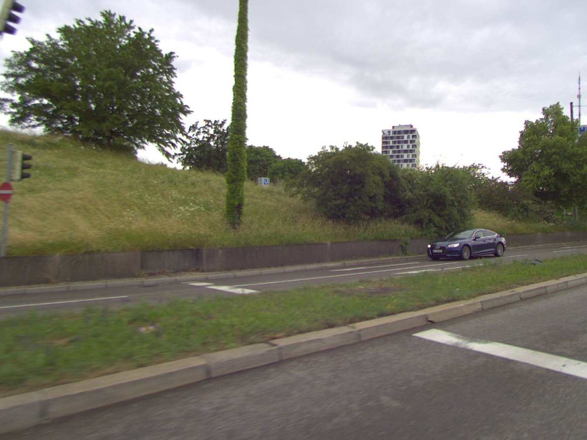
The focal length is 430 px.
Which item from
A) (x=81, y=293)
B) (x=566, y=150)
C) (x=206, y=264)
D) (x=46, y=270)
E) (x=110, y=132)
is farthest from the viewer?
(x=566, y=150)

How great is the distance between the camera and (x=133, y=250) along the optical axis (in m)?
14.9

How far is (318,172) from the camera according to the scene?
22.6 m

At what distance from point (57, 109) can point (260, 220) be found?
2262cm

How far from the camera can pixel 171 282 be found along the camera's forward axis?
46.5 ft

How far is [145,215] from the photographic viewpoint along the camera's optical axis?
1854 cm

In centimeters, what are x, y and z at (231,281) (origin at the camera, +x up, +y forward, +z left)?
(-177, 1318, 183)

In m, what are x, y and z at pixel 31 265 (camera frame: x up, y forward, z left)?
(-1.26, 13.21, 7.58)

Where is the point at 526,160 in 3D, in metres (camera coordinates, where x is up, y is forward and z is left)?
(4.90, 36.11, -20.07)

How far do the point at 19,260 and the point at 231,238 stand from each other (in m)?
6.66

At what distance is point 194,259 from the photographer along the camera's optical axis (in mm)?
16018

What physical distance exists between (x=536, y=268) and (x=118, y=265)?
12.3 m

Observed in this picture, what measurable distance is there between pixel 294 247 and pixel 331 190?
484cm

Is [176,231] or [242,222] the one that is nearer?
[176,231]

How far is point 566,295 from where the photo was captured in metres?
8.11

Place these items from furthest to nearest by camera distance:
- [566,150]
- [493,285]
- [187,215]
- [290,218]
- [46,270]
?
[566,150], [290,218], [187,215], [46,270], [493,285]

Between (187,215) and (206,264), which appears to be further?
(187,215)

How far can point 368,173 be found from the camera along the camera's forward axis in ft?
68.2

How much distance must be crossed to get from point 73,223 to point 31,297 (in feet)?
15.4

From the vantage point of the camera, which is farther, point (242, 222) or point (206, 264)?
point (242, 222)

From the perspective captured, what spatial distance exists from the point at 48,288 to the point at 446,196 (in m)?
19.0

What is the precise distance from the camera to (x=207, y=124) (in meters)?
55.0

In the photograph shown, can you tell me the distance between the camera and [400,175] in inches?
954
